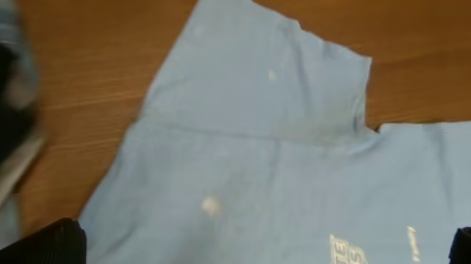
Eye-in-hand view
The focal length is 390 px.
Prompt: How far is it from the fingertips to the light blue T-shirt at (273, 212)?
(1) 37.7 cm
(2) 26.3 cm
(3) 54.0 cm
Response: 2

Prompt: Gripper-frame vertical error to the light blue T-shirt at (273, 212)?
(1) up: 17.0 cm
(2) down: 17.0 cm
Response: 2

